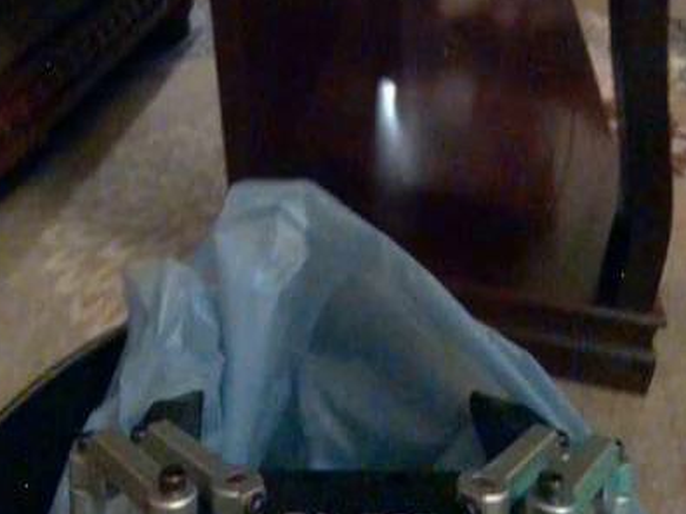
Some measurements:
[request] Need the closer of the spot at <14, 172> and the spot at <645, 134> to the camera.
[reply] The spot at <645, 134>.
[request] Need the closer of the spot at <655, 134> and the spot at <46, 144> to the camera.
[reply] The spot at <655, 134>.
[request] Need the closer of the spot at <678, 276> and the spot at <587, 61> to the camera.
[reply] The spot at <678, 276>.
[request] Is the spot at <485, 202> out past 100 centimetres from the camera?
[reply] No.
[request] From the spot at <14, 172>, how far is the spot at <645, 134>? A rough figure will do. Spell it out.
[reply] Eighty-six centimetres.
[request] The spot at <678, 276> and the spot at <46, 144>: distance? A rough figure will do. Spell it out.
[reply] Ninety-four centimetres.
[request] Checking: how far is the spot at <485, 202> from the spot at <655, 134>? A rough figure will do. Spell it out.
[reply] Twenty-three centimetres.
